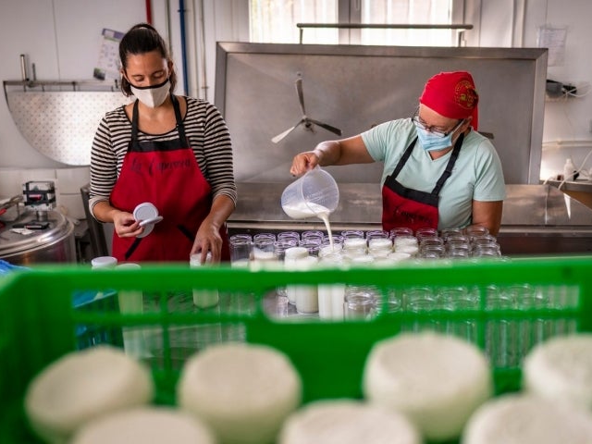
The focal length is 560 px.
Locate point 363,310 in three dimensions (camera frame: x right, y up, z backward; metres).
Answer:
(0.15, -0.20, -1.26)

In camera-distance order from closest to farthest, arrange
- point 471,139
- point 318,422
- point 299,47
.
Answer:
point 318,422, point 471,139, point 299,47

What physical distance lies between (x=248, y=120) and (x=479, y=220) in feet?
6.88

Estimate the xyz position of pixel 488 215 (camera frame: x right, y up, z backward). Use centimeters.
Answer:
(71, 2, -206)

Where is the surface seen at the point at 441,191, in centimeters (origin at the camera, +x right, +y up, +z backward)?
(54, 12, -210)

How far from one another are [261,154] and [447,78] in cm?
206

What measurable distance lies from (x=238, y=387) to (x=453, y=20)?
399cm

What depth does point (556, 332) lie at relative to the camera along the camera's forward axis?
0.99m

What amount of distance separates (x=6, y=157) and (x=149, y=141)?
8.47ft

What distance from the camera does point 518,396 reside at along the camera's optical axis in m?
0.58

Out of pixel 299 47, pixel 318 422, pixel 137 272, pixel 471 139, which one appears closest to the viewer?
pixel 318 422

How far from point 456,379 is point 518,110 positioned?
11.5ft

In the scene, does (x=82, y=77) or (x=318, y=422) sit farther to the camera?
(x=82, y=77)

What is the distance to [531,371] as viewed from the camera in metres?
0.60

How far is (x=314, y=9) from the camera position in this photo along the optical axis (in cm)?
397

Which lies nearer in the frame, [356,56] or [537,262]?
[537,262]

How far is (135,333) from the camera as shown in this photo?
108 cm

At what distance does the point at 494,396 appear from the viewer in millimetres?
672

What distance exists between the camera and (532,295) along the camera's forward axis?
112cm

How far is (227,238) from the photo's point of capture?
92.0 inches

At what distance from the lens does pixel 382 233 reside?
1842mm

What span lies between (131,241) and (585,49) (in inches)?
136

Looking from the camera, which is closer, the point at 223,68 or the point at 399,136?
the point at 399,136
